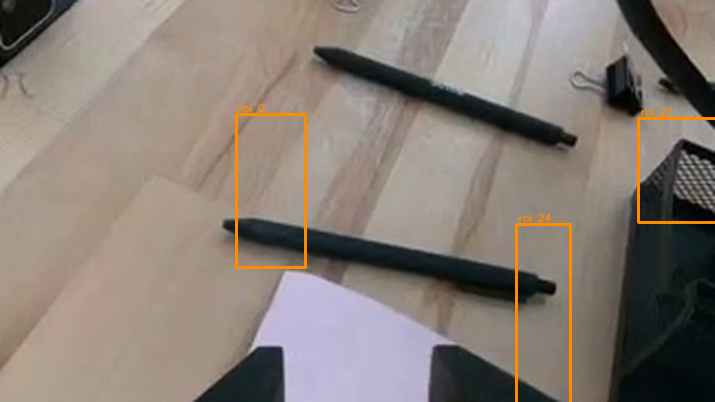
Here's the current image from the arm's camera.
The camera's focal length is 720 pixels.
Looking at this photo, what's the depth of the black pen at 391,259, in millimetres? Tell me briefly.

It's about 304 millimetres away.

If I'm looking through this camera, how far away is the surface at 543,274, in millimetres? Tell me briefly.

Roughly 329 millimetres from the viewpoint.

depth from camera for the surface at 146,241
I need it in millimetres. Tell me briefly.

It's 281 millimetres away.

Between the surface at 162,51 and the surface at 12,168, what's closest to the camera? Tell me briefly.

Should be the surface at 12,168.

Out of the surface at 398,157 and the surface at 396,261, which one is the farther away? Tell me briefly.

Farther: the surface at 398,157

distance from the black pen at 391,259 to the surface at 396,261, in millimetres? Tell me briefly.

About 2 millimetres.

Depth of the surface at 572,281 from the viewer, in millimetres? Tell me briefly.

It's 331 millimetres away.

